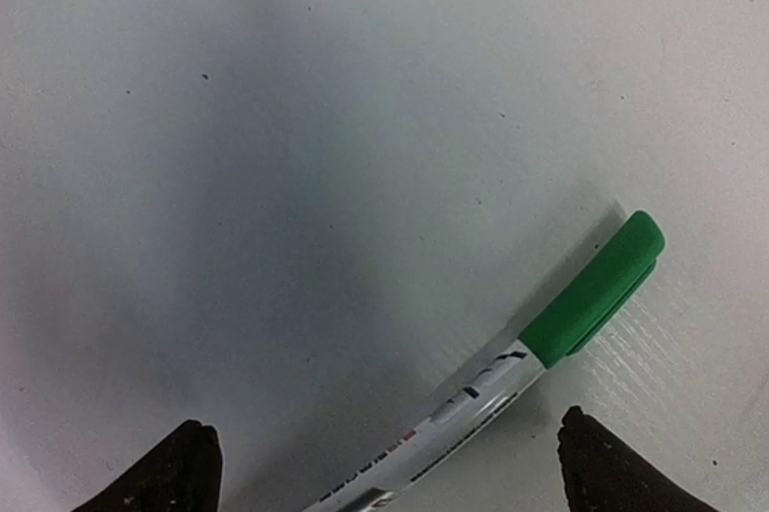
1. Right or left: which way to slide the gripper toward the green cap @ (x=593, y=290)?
right
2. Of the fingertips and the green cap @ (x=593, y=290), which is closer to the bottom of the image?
the fingertips
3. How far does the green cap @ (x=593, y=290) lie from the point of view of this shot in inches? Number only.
3.8
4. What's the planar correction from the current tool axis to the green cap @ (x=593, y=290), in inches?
1.7 right, then 1.2 up
